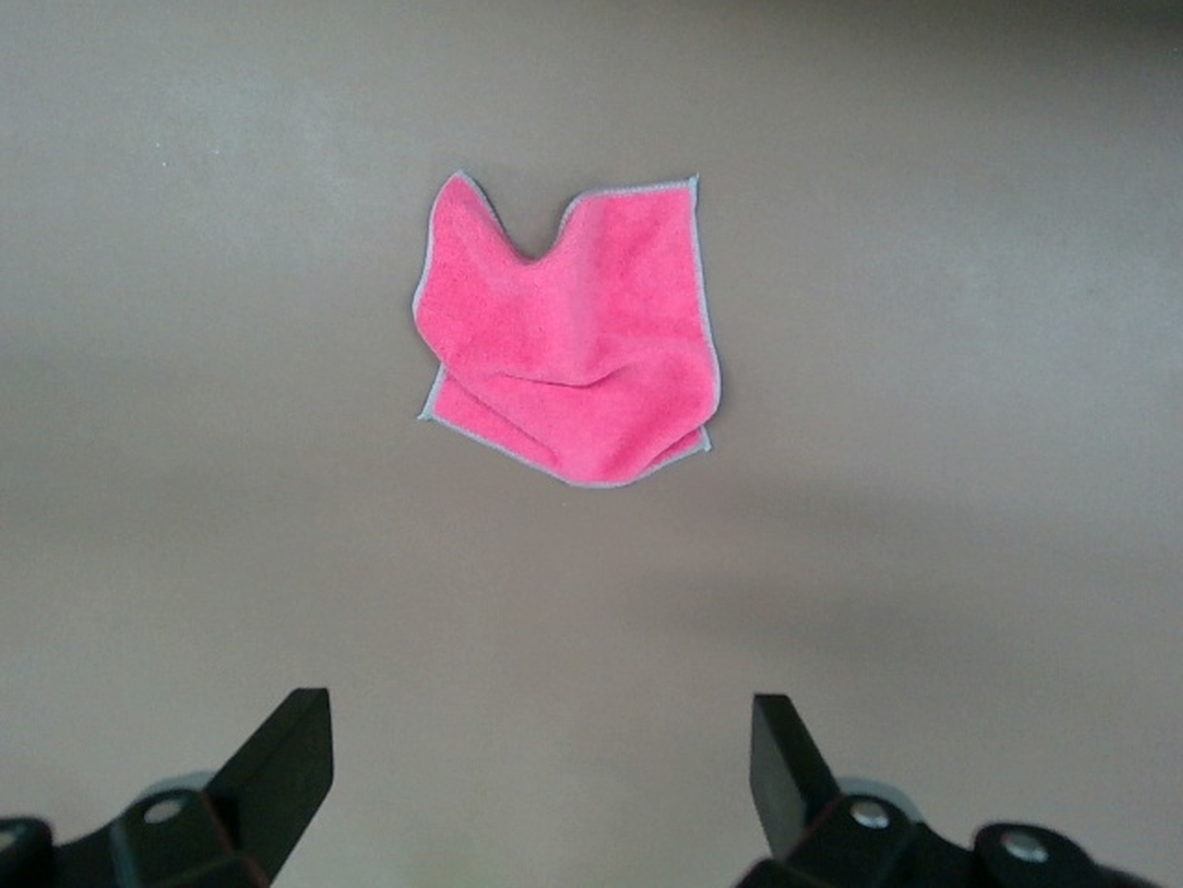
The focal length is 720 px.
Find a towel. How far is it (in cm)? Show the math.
Location: (577, 352)
Endpoints: (418, 326), (710, 333)
Size in the image = sqrt((710 - 418)**2 + (333 - 326)**2) = 292 px
True size ~ 21.4 cm
Depth = focal length * true size / size in the image = 720 * 21.4 / 292 = 52.8 cm
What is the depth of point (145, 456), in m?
0.548
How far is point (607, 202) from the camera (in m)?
0.510
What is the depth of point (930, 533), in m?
0.562
